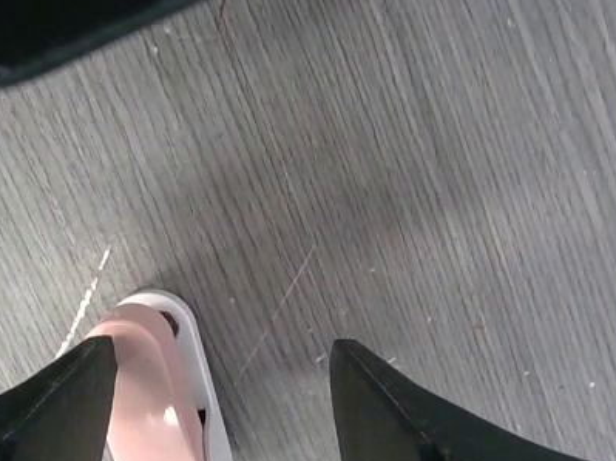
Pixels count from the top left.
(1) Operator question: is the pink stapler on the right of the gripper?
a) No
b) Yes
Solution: a) No
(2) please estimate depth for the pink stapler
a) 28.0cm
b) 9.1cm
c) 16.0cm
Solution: c) 16.0cm
